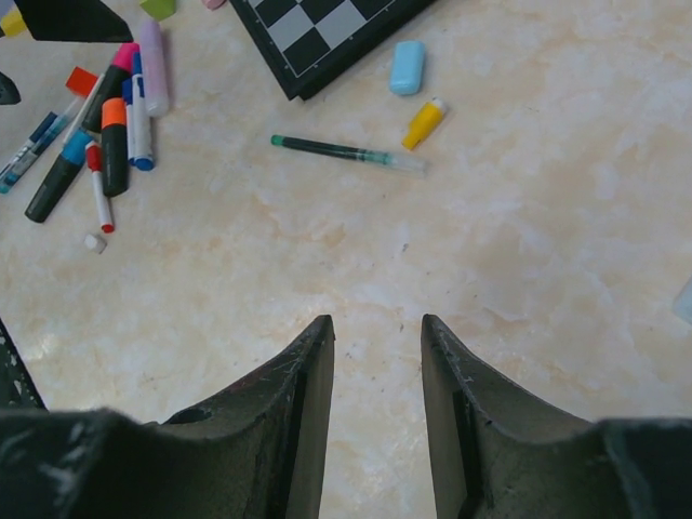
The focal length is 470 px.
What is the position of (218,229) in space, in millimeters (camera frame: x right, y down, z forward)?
(-105, -25, 405)

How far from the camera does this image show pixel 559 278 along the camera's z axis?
0.888 ft

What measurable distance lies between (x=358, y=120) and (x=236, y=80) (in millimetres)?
149

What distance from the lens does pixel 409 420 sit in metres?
0.287

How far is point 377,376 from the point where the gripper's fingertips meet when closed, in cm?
16.5

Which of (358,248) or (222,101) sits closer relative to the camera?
(358,248)

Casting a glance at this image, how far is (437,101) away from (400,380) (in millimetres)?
198

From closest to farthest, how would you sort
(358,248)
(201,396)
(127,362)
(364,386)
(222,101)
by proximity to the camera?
(364,386)
(358,248)
(201,396)
(127,362)
(222,101)

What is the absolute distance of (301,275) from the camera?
35.4 cm

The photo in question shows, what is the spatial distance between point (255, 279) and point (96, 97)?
0.305 metres

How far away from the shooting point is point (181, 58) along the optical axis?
50.1cm

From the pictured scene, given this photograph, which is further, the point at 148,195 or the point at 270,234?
the point at 148,195

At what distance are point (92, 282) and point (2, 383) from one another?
128 millimetres

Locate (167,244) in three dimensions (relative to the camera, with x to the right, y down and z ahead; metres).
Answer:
(-0.155, -0.013, 0.426)

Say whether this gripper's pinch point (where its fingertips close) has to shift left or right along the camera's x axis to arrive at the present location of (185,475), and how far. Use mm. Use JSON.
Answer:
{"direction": "left", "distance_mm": 26}

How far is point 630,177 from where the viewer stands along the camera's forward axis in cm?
26.9

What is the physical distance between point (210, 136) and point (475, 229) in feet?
0.884

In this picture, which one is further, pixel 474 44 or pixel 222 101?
pixel 222 101

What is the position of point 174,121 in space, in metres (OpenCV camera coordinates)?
(-0.166, -0.135, 0.474)

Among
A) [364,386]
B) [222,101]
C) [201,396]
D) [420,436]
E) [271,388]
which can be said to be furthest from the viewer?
[222,101]

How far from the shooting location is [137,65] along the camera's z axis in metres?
0.507

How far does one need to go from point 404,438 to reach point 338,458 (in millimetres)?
47

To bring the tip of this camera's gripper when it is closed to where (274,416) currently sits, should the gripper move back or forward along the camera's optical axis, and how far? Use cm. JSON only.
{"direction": "back", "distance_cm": 7.4}

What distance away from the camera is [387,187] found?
0.343m

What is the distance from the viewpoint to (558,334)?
0.262 m

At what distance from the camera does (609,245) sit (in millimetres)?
263

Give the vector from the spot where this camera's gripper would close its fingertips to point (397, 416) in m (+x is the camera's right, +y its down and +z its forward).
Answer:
(0.022, 0.077, 0.142)
